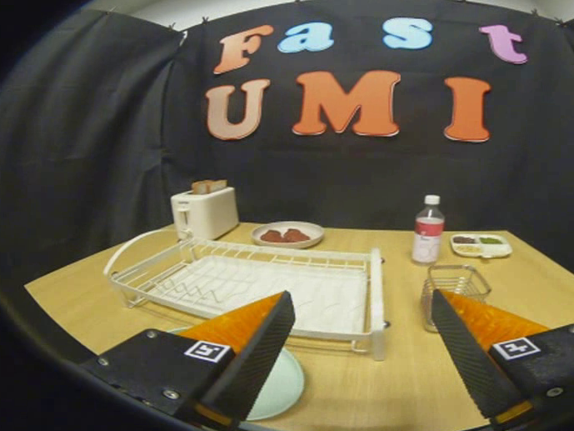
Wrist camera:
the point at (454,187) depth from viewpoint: 0.619 m.
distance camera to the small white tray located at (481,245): 0.464 m.
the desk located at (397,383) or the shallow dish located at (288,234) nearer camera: The desk.
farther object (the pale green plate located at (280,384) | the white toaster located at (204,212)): The white toaster.
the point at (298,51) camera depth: 0.699 m.
